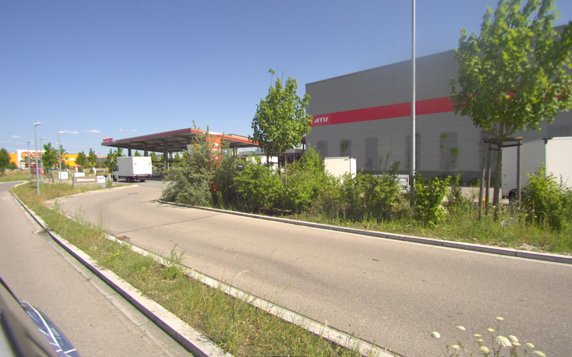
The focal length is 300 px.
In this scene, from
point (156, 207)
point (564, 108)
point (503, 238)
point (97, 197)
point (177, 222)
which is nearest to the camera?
point (503, 238)

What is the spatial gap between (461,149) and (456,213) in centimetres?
1416

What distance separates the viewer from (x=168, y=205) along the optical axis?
1374 cm

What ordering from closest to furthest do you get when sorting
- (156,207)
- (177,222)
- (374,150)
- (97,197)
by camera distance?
(177,222) < (156,207) < (97,197) < (374,150)

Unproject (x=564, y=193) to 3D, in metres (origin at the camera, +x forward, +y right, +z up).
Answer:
(6.63, 6.30, -0.34)

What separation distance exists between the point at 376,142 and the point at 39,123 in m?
24.3

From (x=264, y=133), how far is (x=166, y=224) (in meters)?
5.10

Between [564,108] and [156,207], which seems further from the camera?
[156,207]

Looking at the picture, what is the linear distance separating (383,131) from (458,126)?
522 centimetres

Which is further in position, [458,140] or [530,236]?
[458,140]

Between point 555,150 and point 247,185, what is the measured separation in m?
9.85

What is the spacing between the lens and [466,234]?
20.2 feet

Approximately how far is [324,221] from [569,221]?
5100 mm

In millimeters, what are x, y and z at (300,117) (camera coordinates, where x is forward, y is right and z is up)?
(12589, 805, 2452)

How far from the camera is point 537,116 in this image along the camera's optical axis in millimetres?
6744

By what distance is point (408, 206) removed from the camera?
815 cm

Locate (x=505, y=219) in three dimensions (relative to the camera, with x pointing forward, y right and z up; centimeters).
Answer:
(695, 524, -96)

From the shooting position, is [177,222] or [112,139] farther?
[112,139]

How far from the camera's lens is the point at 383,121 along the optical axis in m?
23.6

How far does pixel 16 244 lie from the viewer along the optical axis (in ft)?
22.9

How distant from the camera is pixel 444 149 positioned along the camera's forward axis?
20.8m

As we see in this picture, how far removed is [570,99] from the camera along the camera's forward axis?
22.6 ft

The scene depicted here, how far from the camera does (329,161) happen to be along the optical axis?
47.6 ft
